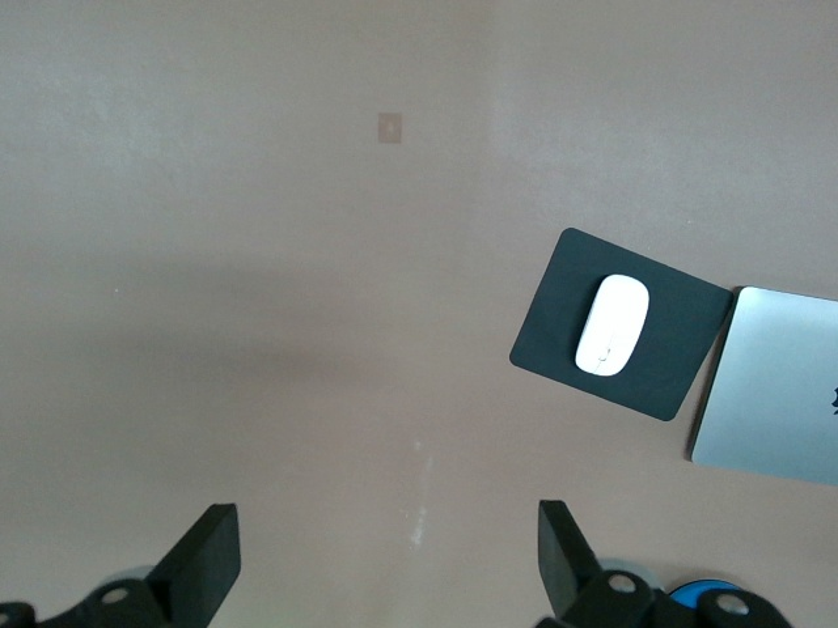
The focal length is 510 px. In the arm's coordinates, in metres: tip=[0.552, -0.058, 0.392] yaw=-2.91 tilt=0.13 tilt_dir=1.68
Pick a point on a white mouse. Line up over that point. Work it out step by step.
White mouse: pixel (616, 321)
Going straight down, the gripper lands at: (419, 296)
Error right in the picture ≈ 0.208 m
Error up in the picture ≈ -0.024 m
Picture right, in the arm's axes = (cos(yaw), sin(yaw)) = (cos(-2.91), sin(-2.91)) = (-0.973, -0.230)
Picture up, in the arm's axes = (-sin(yaw), cos(yaw)) = (0.230, -0.973)
Move = error right × picture right + error up × picture up = 0.208 × (-0.973, -0.230) + (-0.024) × (0.230, -0.973) = (-0.208, -0.024) m
Target = tip + move = (0.552, -0.058) + (-0.208, -0.024) = (0.344, -0.082) m
Length of the move = √((-0.208)² + (-0.024)²) = 0.209 m
Already lined up (within 0.02 m)? 0.209 ≥ 0.02, so no
